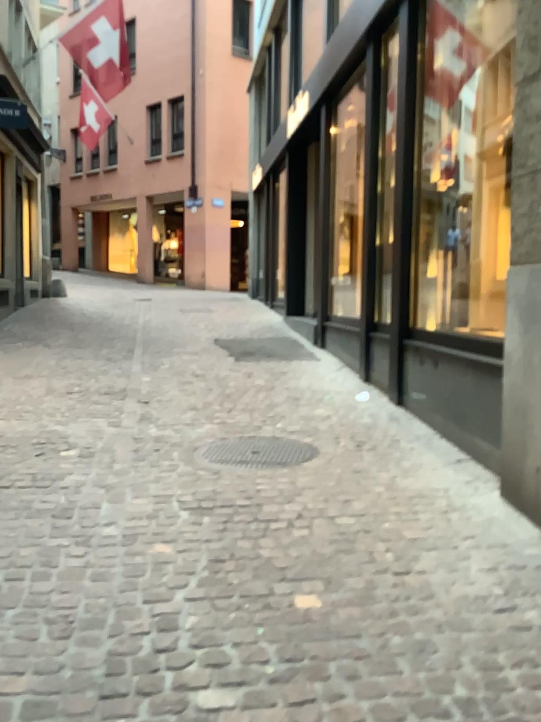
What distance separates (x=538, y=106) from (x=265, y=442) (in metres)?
2.43

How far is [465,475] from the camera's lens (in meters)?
4.11

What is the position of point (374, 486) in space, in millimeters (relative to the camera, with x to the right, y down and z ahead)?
(525, 633, 3908)

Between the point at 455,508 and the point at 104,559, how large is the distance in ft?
5.33

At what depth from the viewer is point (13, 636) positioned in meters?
2.42

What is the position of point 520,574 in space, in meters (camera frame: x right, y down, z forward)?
(0.93, 0.79, 2.91)

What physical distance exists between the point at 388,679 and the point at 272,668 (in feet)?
1.10

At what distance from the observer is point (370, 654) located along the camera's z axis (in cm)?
236

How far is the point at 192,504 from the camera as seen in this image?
12.0 ft

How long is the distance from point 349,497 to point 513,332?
110cm

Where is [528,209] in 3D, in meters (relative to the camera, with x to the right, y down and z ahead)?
(1.13, -0.67, 3.40)

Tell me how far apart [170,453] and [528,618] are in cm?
240

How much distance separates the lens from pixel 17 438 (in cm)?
462

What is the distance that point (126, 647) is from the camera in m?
2.39

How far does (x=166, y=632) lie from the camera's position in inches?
97.4

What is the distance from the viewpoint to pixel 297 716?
205 cm

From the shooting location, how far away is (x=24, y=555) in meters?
3.01
